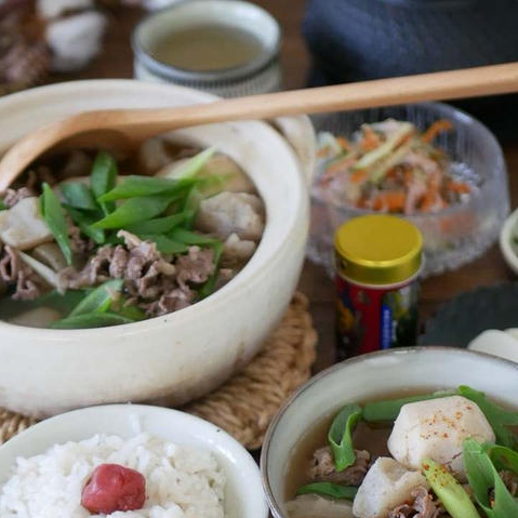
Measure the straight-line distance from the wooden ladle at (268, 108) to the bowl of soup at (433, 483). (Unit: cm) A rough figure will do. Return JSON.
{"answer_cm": 22}
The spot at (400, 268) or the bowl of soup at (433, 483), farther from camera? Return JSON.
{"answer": "spot at (400, 268)"}
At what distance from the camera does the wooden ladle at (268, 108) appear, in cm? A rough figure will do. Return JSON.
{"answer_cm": 71}
